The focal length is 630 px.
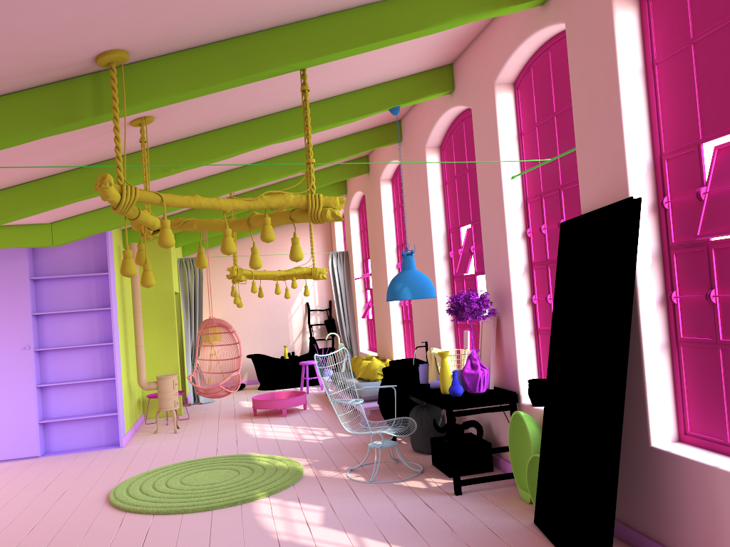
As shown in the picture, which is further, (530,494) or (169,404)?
(169,404)

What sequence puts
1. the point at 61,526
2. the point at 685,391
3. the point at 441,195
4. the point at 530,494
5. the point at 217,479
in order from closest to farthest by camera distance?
the point at 685,391 → the point at 530,494 → the point at 61,526 → the point at 217,479 → the point at 441,195

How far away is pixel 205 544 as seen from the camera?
4.72 metres

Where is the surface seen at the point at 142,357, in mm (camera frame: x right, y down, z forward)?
(-3244, 1127, 9234)

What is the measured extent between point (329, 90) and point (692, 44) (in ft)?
10.9

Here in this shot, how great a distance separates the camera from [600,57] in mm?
4107

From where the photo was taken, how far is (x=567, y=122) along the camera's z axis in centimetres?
495

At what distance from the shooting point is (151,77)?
4.01 metres

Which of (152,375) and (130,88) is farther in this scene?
(152,375)

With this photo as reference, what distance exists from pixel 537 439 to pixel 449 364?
144cm

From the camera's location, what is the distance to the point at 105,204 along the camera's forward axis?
24.9 feet

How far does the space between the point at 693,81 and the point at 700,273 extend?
1.10 meters

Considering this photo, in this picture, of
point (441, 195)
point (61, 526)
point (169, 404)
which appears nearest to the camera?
point (61, 526)

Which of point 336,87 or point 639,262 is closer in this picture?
point 639,262

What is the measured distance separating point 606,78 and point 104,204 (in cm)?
589

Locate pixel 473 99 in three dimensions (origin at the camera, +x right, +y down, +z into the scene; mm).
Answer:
(1057, -1766, 6149)

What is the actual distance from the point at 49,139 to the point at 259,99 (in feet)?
5.75

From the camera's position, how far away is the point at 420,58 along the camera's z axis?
606cm

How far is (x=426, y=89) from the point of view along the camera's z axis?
6547 mm

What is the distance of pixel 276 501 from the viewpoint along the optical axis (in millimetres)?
5618

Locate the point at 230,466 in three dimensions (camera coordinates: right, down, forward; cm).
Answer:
(-144, 199, 676)

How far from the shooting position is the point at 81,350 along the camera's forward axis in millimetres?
8575

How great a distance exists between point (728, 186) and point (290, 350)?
1172 centimetres
